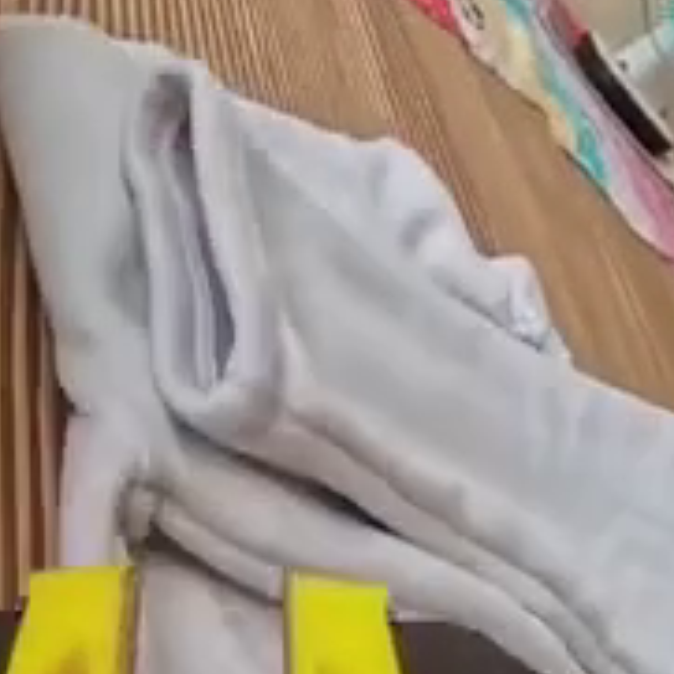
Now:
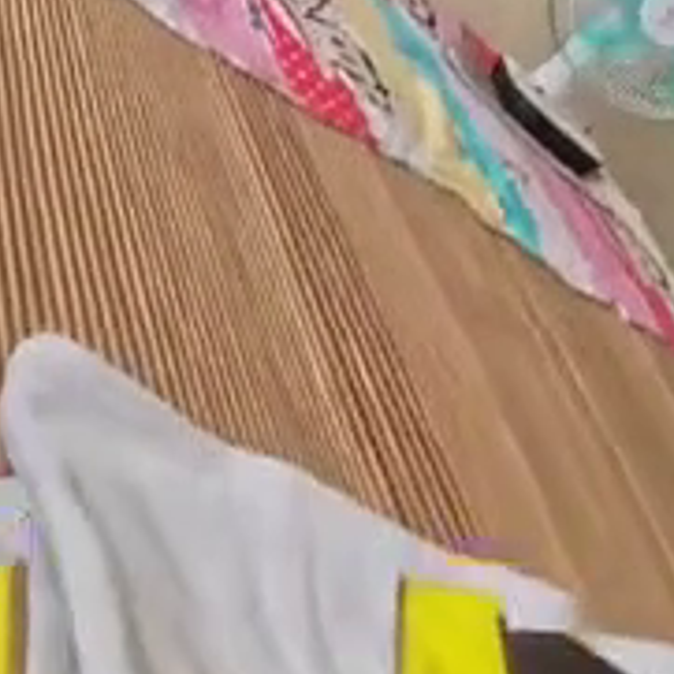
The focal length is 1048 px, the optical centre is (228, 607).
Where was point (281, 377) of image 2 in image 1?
hidden
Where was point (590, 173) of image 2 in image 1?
[660, 153]
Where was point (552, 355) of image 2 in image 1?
[612, 263]
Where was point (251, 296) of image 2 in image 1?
[346, 92]
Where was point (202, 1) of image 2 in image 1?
out of view
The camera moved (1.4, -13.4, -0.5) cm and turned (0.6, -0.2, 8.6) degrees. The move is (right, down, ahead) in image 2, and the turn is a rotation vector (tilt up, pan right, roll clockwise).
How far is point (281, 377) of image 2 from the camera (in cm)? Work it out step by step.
In image 1: hidden, so can't triangulate
Estimated depth ≈ 58.4 cm
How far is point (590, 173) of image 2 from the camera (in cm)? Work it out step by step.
In image 1: (660, 153)
Lens distortion: too large to triangulate
Estimated depth ≈ 166.3 cm
